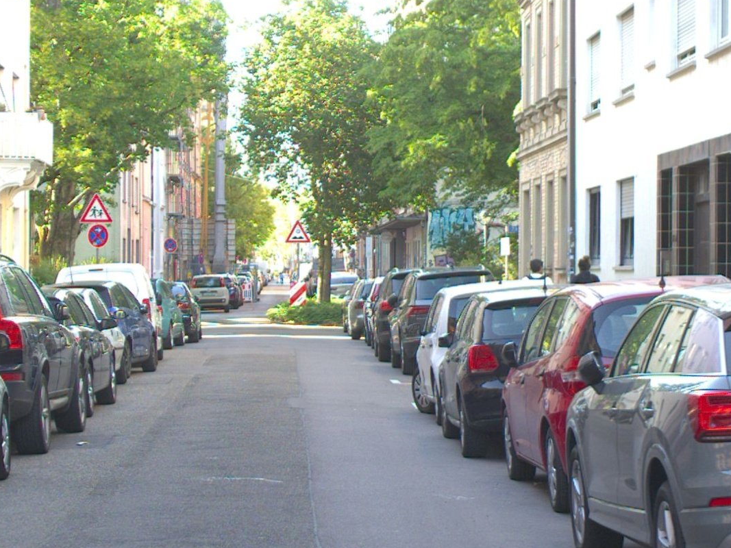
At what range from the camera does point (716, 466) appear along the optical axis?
10.0 meters

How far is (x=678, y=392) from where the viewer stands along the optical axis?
10.6 meters

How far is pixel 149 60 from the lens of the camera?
63.6 m

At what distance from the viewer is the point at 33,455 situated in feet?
64.3

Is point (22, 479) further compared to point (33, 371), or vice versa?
point (33, 371)

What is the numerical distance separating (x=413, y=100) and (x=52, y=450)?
40.6 metres

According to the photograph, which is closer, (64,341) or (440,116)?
(64,341)

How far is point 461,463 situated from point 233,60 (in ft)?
187

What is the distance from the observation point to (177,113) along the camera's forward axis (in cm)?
6476

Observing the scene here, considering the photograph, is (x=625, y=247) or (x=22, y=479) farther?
(x=625, y=247)

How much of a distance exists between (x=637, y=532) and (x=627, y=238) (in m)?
28.7

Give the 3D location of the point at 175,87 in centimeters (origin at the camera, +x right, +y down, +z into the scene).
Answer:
(-521, -509, 6448)

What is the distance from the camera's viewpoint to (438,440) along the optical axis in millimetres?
22080

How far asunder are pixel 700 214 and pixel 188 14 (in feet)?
136

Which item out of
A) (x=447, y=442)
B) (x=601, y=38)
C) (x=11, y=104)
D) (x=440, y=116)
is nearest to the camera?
(x=447, y=442)

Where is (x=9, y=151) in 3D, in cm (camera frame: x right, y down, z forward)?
(-768, -264, 5052)

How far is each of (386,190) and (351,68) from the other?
4.29 meters

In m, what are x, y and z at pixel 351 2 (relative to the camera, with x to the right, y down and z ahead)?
(-0.47, -8.72, 75.95)

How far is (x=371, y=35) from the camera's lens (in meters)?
72.1

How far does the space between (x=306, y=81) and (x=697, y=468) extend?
206 ft

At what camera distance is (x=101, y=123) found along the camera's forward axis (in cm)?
6307

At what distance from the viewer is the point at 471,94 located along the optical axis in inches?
2411

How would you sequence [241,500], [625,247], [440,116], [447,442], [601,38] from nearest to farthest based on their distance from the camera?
[241,500] → [447,442] → [625,247] → [601,38] → [440,116]
